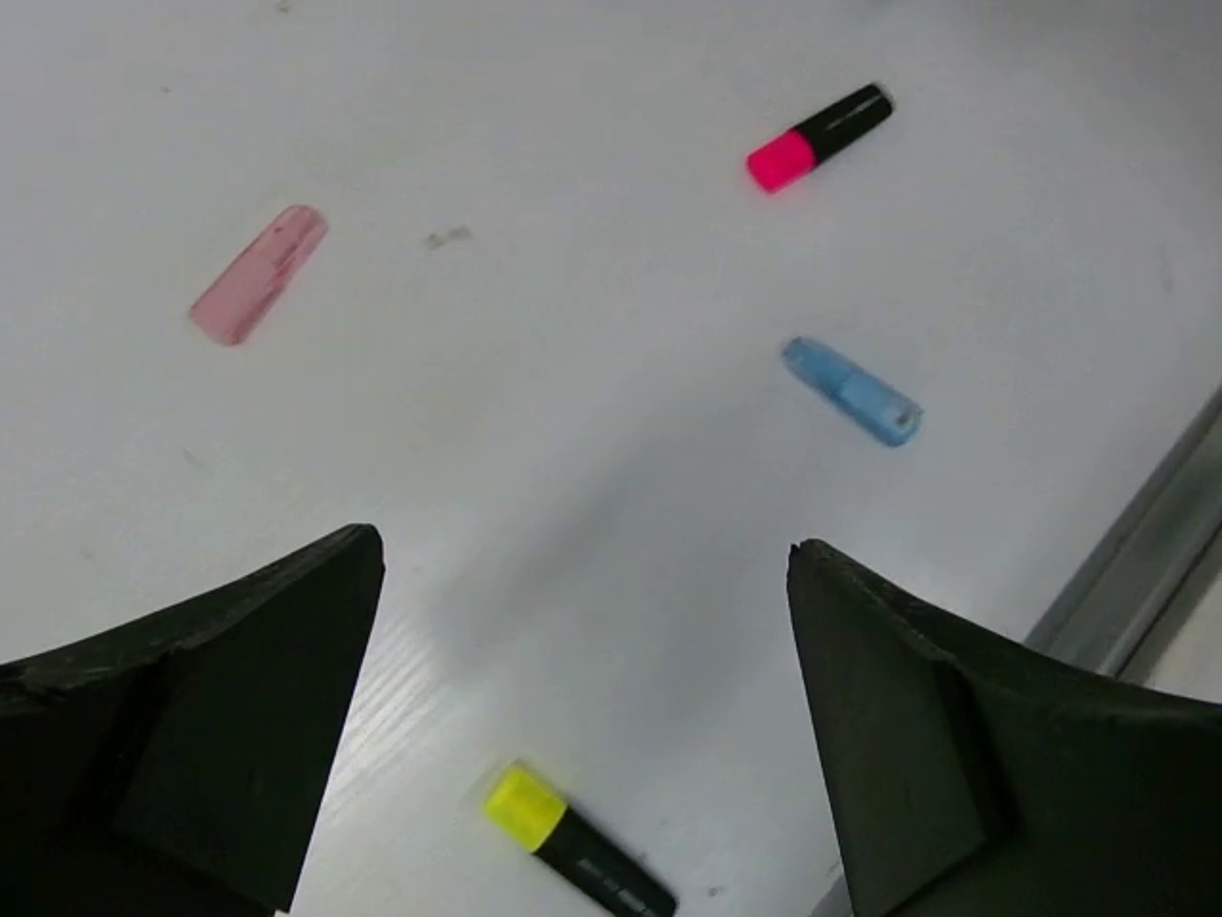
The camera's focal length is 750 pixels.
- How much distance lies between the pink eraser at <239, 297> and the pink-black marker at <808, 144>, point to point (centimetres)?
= 32.8
